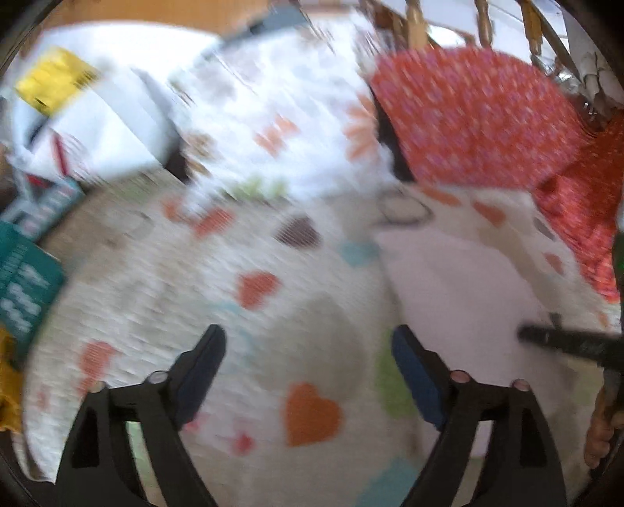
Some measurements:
The estimated depth of the spot at 211,453 from the camera is 14 centimetres.
The distance between the lens and the spot at 209,226 is 39 centimetres.
The spot at 226,92 appears at a camera distance of 37 centimetres.
The spot at 127,178 has a depth from the camera of 49 centimetres.
